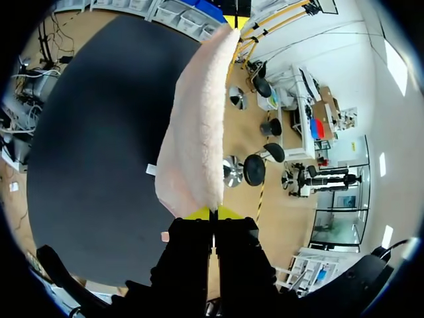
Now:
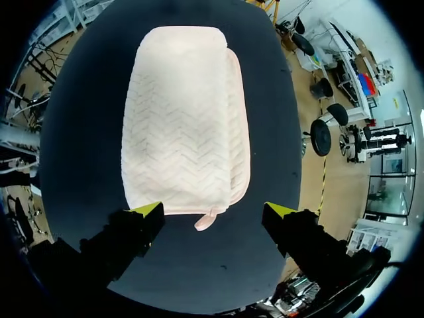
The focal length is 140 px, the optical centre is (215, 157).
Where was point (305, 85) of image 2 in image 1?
[256, 122]
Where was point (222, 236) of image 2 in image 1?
[140, 216]
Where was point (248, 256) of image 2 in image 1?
[157, 236]
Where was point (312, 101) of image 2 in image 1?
[259, 137]
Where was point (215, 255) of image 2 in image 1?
[135, 228]
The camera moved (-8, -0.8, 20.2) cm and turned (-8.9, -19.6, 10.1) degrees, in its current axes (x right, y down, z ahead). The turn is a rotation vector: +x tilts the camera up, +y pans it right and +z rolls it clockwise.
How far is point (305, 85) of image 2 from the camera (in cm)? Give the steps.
Match in image 1: (256, 122)
Lens distortion: too large to triangulate
Depth ≈ 135.1 cm
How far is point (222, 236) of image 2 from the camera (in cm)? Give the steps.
Match in image 1: (140, 216)
Lens distortion: too large to triangulate
Depth ≈ 24.2 cm
